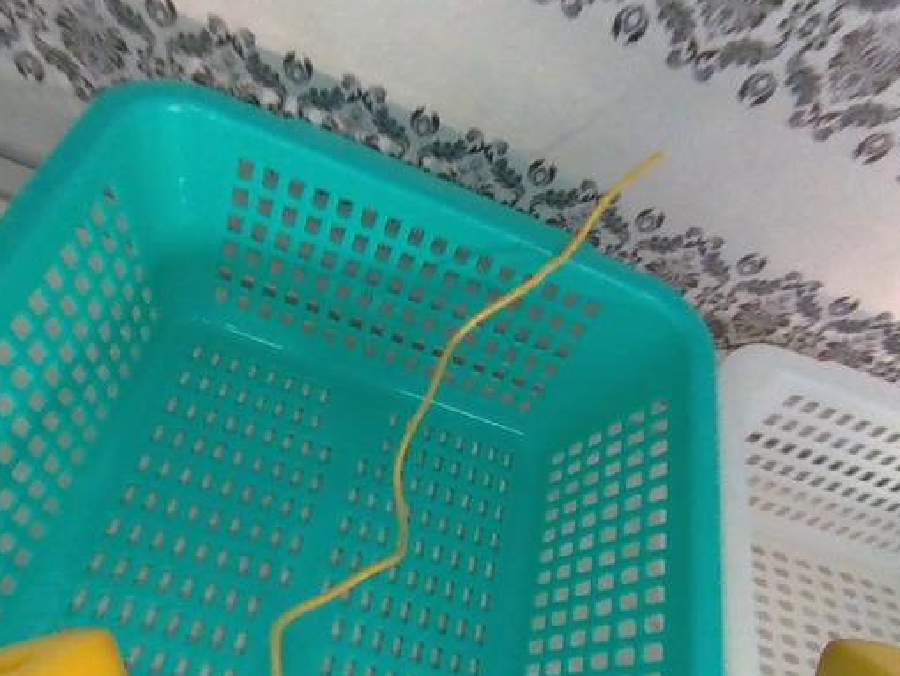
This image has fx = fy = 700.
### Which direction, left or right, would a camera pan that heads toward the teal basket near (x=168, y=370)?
left

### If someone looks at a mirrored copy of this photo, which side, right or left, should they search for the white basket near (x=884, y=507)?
left

